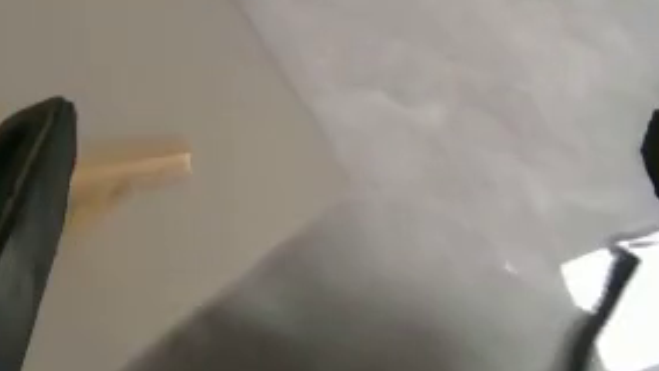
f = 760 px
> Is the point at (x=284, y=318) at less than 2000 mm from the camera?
Yep
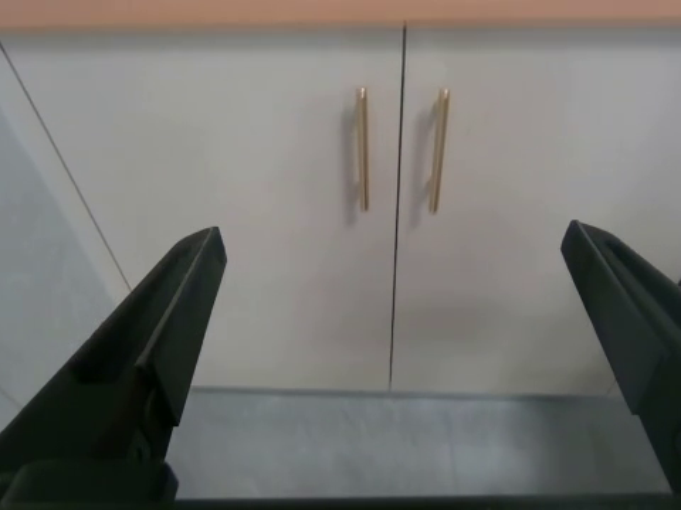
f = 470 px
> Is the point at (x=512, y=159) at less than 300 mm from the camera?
Nope
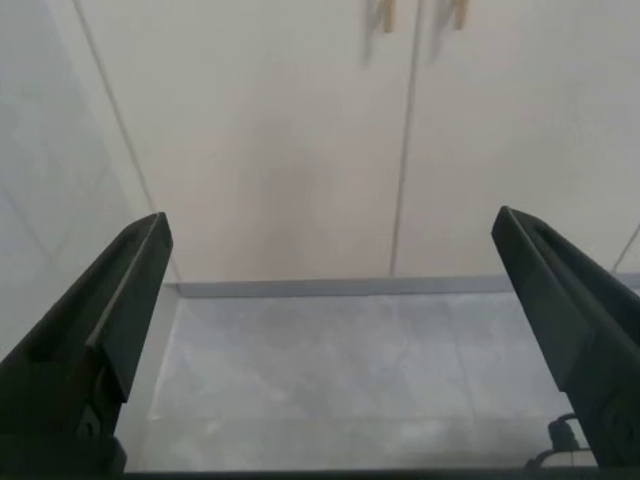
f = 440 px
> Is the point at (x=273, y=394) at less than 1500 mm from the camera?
Yep
